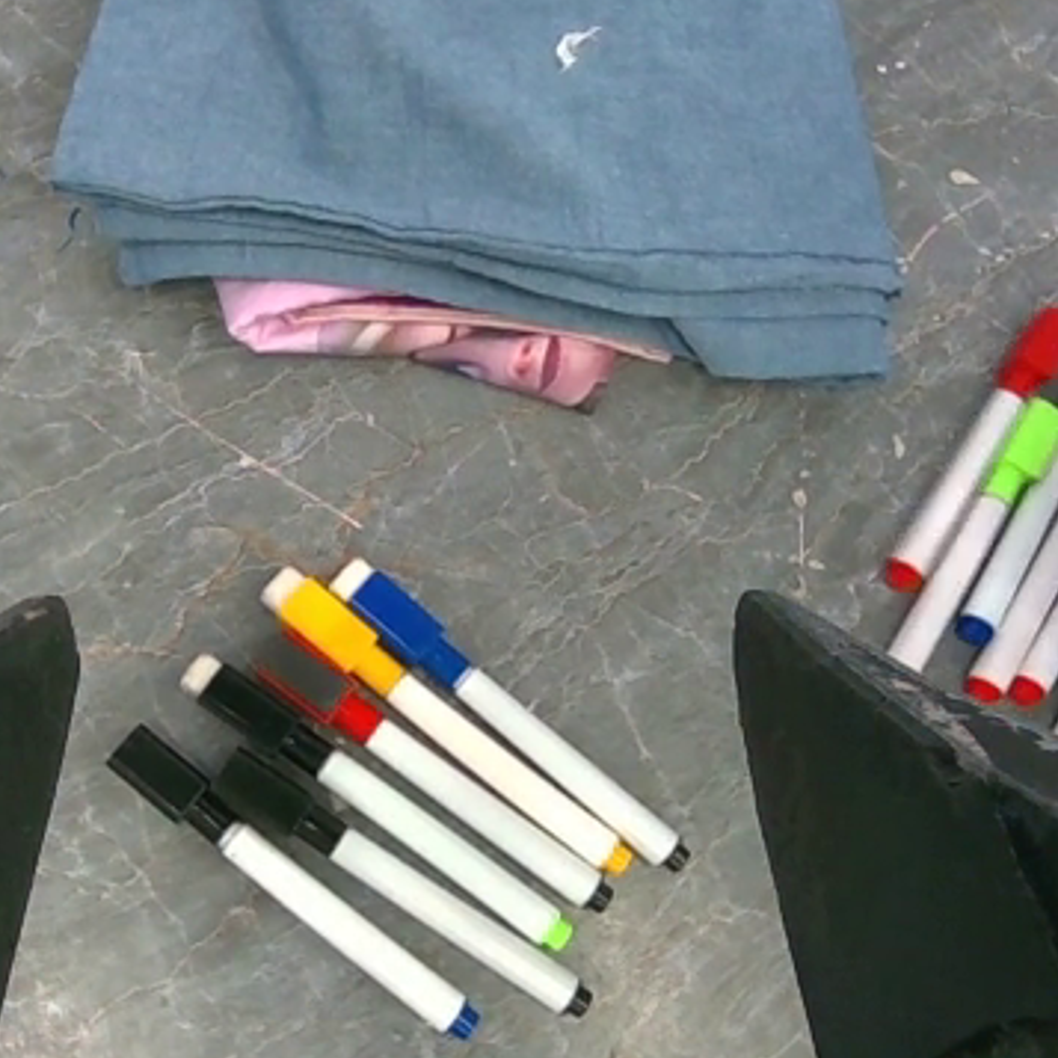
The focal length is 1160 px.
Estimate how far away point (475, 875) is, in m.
0.278
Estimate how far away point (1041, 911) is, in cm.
7.6
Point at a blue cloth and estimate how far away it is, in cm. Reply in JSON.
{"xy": [460, 31], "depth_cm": 31.2}
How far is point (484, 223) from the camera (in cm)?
30.4
